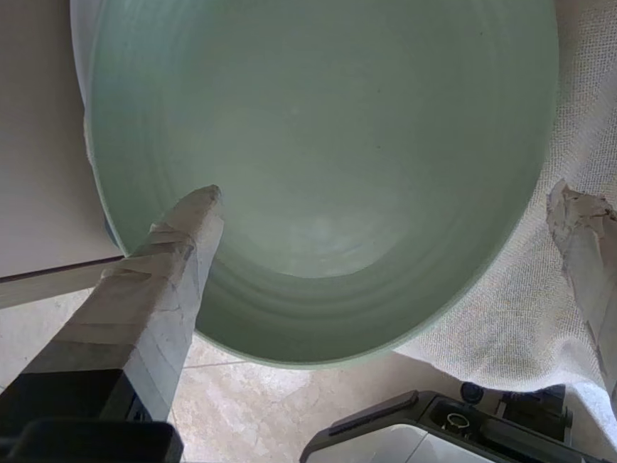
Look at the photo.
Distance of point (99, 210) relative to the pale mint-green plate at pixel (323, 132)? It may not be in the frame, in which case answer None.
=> 6.3 inches
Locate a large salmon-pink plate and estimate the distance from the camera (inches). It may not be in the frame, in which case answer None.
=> None
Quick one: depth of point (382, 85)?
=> 6.3 inches
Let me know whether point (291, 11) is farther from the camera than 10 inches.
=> Nope
